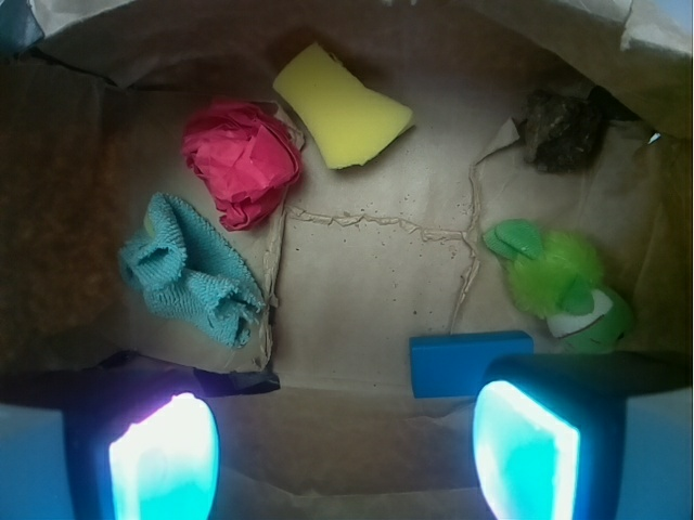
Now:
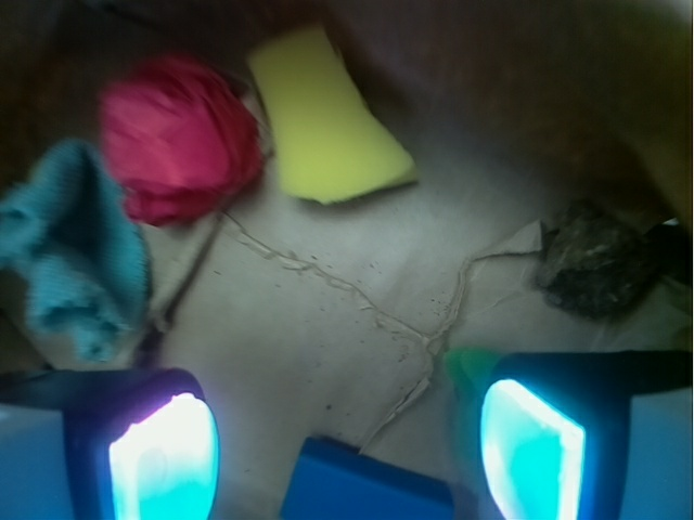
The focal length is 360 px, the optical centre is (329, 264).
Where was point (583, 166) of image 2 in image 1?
[526, 68]
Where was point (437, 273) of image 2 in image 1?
[454, 184]
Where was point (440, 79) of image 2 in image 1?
[406, 47]
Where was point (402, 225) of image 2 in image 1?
[416, 160]
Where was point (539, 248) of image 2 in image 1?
[518, 137]
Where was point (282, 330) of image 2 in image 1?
[360, 271]
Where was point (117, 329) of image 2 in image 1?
[257, 307]
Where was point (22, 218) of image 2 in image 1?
[164, 253]
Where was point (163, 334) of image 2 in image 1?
[276, 309]
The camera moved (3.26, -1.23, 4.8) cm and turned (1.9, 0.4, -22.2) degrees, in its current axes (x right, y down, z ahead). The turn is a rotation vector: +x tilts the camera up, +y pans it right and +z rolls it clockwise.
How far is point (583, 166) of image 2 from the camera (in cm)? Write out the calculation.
Same point in image 1: (526, 68)
Lens distortion: too large to triangulate
Depth by eye ≈ 12.5 cm
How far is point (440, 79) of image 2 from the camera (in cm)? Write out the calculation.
Same point in image 1: (406, 47)
Lens distortion: too large to triangulate
Depth by eye ≈ 12.4 cm
